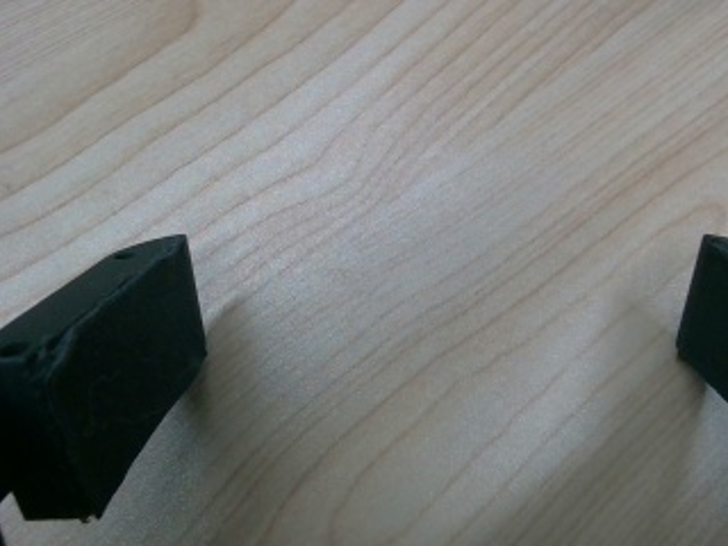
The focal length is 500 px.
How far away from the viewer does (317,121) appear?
121 mm

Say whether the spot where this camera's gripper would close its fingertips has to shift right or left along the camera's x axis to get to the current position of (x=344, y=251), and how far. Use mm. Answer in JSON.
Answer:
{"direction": "left", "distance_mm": 19}

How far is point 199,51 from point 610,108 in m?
0.105

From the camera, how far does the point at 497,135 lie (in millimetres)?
116

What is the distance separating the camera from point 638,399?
0.304 feet

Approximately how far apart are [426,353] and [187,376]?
0.044m

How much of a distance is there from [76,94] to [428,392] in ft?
0.366

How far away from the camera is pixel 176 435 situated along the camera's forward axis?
0.321ft

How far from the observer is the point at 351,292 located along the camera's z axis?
0.105 metres

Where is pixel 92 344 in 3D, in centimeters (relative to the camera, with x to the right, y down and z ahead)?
(-3.4, 0.9, 6.5)

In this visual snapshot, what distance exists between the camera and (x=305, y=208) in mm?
113

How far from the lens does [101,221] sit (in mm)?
115

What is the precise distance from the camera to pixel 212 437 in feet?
0.318

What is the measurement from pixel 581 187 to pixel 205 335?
8.8cm

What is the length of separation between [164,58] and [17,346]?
0.094 meters

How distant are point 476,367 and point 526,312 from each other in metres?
0.016

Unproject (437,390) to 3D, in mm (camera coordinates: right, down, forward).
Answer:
(15, 23, 97)

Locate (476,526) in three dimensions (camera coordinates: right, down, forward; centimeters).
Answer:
(2.0, 4.6, 8.8)

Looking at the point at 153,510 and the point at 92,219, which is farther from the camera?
the point at 92,219

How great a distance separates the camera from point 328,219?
0.365ft

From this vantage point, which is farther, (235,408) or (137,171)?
(137,171)

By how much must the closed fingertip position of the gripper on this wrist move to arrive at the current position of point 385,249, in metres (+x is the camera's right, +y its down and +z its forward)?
(-0.010, -0.001, 0.001)

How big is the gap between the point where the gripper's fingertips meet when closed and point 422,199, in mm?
13

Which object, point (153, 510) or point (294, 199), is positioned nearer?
point (153, 510)

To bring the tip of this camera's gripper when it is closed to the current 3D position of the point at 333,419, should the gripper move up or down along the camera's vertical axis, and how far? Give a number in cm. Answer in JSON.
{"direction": "down", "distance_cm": 3.3}
